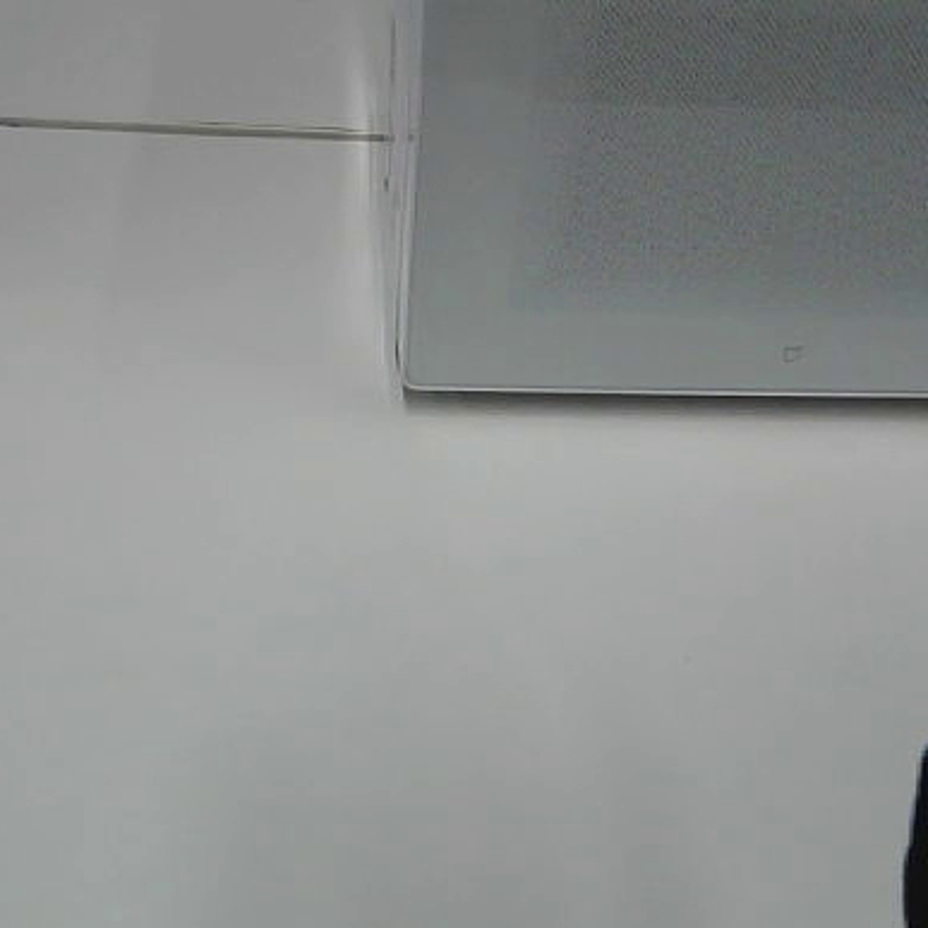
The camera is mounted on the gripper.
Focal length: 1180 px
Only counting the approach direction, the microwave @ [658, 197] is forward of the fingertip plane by 14.3 inches.
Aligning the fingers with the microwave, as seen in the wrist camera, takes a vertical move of 1.1 inches up.
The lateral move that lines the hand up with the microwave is 3.4 inches to the right.
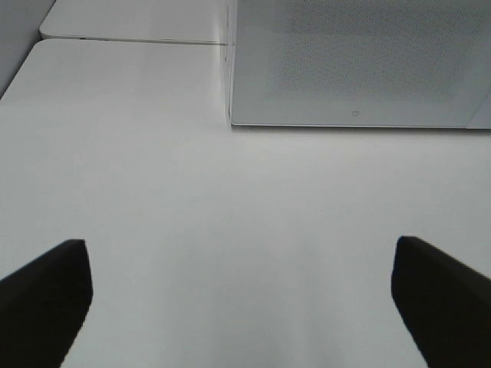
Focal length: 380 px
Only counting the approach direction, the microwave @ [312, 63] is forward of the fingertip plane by 14.5 inches.
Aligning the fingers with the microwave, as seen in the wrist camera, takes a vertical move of 1.1 inches up.
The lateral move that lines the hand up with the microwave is 3.5 inches to the right.
